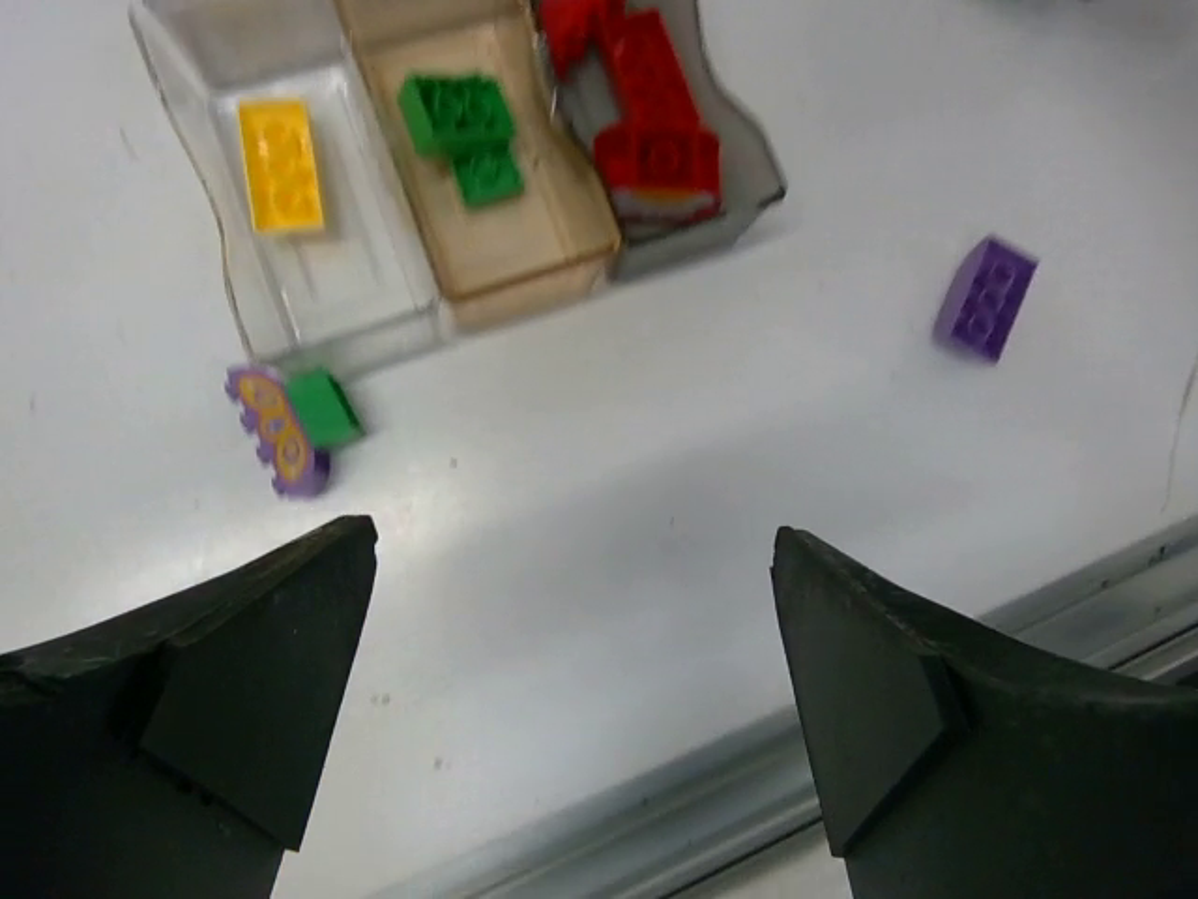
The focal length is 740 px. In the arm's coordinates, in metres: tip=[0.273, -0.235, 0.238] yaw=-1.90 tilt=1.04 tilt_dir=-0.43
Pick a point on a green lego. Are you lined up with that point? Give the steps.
Green lego: pixel (319, 401)
Spot straight below the gripper: (517, 557)
Gap right in the picture ≈ -0.090 m
Gap up in the picture ≈ 0.066 m
Picture right, in the arm's axes = (cos(yaw), sin(yaw)) = (cos(-1.90), sin(-1.90)) = (-0.323, -0.946)
Picture up, in the arm's axes = (-sin(yaw), cos(yaw)) = (0.946, -0.323)
Move = gap right · picture right + gap up · picture up = -0.090 · (-0.323, -0.946) + 0.066 · (0.946, -0.323) = (0.092, 0.064) m
Target = tip + move = (0.273, -0.235) + (0.092, 0.064) = (0.365, -0.171) m
Distance to move = √(0.092² + 0.064²) = 0.112 m
Lined up (within 0.02 m)? 0.112 ≥ 0.02, so no
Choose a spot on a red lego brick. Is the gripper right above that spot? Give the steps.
Red lego brick: pixel (646, 75)
Spot straight below the gripper: (517, 557)
Gap right in the picture ≈ 0.058 m
Gap up in the picture ≈ 0.240 m
Picture right, in the arm's axes = (cos(yaw), sin(yaw)) = (cos(-1.90), sin(-1.90)) = (-0.323, -0.946)
Picture up, in the arm's axes = (-sin(yaw), cos(yaw)) = (0.946, -0.323)
Move = gap right · picture right + gap up · picture up = 0.058 · (-0.323, -0.946) + 0.240 · (0.946, -0.323) = (0.208, -0.132) m
Target = tip + move = (0.273, -0.235) + (0.208, -0.132) = (0.481, -0.367) m
Distance to move = √(0.208² + (-0.132)²) = 0.246 m
Lined up (within 0.02 m)? 0.246 ≥ 0.02, so no
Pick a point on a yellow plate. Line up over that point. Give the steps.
Yellow plate: pixel (276, 130)
Spot straight below the gripper: (517, 557)
Gap right in the picture ≈ -0.117 m
Gap up in the picture ≈ 0.195 m
Picture right, in the arm's axes = (cos(yaw), sin(yaw)) = (cos(-1.90), sin(-1.90)) = (-0.323, -0.946)
Picture up, in the arm's axes = (-sin(yaw), cos(yaw)) = (0.946, -0.323)
Move = gap right · picture right + gap up · picture up = -0.117 · (-0.323, -0.946) + 0.195 · (0.946, -0.323) = (0.222, 0.048) m
Target = tip + move = (0.273, -0.235) + (0.222, 0.048) = (0.495, -0.187) m
Distance to move = √(0.222² + 0.048²) = 0.227 m
Lined up before moving (within 0.02 m)? 0.227 ≥ 0.02, so no
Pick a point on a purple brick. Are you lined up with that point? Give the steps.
Purple brick: pixel (993, 281)
Spot straight below the gripper: (517, 557)
Gap right in the picture ≈ 0.247 m
Gap up in the picture ≈ 0.144 m
Picture right, in the arm's axes = (cos(yaw), sin(yaw)) = (cos(-1.90), sin(-1.90)) = (-0.323, -0.946)
Picture up, in the arm's axes = (-sin(yaw), cos(yaw)) = (0.946, -0.323)
Move = gap right · picture right + gap up · picture up = 0.247 · (-0.323, -0.946) + 0.144 · (0.946, -0.323) = (0.056, -0.280) m
Target = tip + move = (0.273, -0.235) + (0.056, -0.280) = (0.329, -0.515) m
Distance to move = √(0.056² + (-0.280)²) = 0.286 m
Lined up (within 0.02 m)? 0.286 ≥ 0.02, so no
